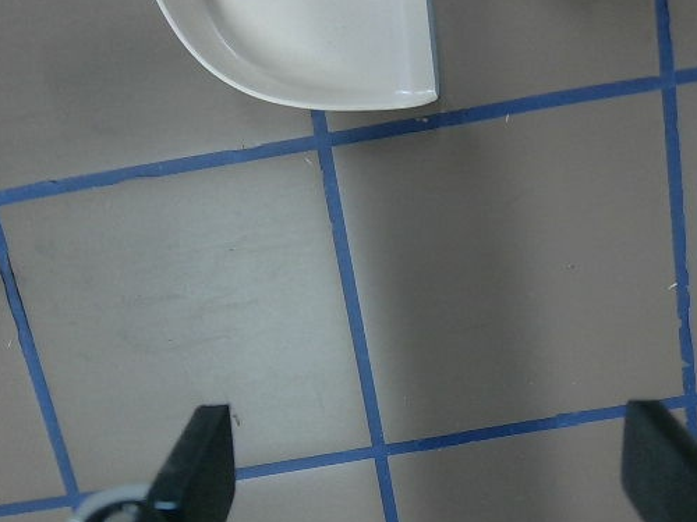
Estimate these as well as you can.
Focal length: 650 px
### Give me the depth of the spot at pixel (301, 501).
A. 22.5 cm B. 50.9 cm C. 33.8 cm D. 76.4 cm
B

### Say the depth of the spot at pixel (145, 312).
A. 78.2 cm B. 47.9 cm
B

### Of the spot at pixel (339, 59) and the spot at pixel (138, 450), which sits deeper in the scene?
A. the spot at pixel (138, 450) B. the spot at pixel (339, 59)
A

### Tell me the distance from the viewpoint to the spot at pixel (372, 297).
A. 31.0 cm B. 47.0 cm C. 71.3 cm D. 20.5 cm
B

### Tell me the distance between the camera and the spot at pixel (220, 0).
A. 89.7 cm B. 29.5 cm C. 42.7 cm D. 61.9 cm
C

